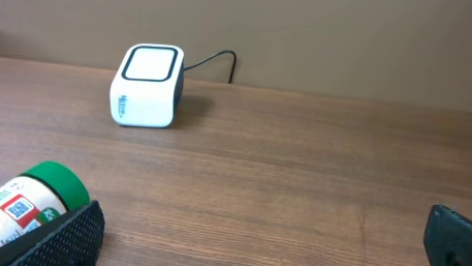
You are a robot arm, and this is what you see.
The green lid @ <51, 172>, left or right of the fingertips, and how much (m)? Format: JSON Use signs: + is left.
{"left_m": 0.185}
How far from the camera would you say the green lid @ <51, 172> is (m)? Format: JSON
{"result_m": 0.287}
